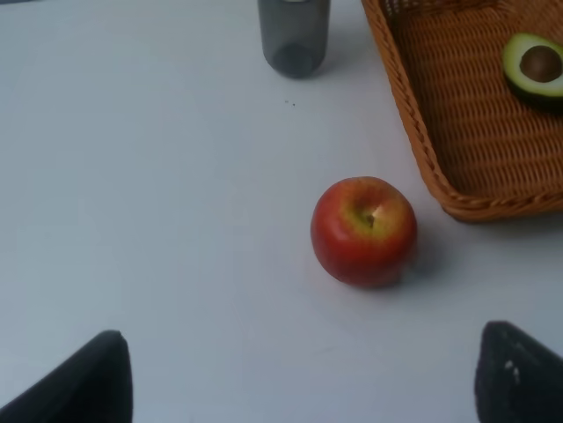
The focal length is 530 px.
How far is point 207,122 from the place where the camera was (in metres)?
0.51

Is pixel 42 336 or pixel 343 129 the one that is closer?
pixel 42 336

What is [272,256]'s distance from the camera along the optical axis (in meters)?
0.44

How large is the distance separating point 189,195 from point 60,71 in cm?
20.1

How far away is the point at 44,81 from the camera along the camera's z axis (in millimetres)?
537

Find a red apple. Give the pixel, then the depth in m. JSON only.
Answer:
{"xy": [363, 229], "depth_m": 0.381}

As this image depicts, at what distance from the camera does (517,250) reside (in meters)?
0.45

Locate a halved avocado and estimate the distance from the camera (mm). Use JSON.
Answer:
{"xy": [534, 70], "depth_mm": 466}

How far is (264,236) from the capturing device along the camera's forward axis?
454mm

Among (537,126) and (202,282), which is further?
(537,126)

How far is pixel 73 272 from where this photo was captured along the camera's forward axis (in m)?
0.44

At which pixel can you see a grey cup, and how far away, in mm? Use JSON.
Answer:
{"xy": [293, 33], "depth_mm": 484}

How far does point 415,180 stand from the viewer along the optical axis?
48.2 centimetres

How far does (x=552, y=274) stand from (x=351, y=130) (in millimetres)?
211

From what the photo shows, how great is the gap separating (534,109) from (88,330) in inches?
16.74

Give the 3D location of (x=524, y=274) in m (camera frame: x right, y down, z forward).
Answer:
(0.198, 0.053, 0.437)

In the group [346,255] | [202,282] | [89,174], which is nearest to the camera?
[346,255]

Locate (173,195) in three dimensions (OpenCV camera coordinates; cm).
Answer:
(-9.4, -1.2, 47.3)

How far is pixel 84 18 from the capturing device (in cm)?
58.1

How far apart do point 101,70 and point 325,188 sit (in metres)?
0.26

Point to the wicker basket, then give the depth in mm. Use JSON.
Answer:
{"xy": [444, 132], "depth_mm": 485}
